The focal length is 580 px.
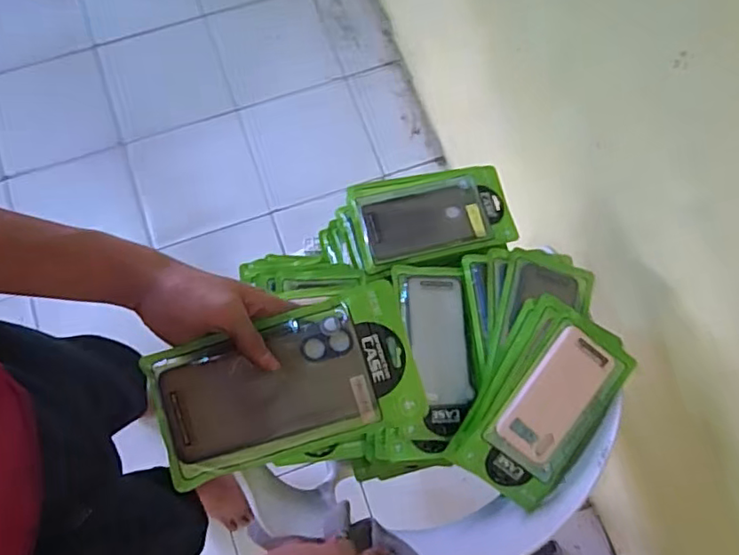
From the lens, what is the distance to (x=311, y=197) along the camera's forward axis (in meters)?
1.465

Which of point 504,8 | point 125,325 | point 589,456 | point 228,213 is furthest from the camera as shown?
point 228,213

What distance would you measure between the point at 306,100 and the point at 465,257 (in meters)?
0.954

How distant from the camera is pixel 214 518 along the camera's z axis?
3.957 feet

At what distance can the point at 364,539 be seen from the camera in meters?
0.637

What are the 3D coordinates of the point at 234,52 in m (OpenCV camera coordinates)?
(-0.360, -0.603, 1.554)

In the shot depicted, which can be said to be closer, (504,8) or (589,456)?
(589,456)

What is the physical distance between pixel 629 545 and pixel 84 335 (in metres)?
1.092

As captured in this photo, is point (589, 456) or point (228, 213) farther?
point (228, 213)

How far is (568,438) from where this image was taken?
646 mm

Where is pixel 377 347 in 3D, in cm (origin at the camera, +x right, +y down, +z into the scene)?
(0.6, 5.4, 45.2)

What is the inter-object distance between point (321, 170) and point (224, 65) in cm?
39.7

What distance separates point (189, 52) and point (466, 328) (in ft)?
4.001

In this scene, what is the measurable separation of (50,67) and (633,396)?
1.573m

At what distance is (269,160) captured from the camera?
1.498 meters

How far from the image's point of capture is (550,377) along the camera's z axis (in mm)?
648

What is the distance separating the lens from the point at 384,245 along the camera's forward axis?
741mm

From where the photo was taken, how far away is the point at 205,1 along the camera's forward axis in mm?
1569

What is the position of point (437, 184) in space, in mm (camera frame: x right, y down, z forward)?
(91, -124, 775)

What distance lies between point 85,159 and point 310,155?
1.903ft

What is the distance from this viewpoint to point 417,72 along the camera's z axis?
1486mm

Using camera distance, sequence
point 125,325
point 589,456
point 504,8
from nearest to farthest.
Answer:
point 589,456 → point 125,325 → point 504,8

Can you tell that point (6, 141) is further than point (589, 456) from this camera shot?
Yes
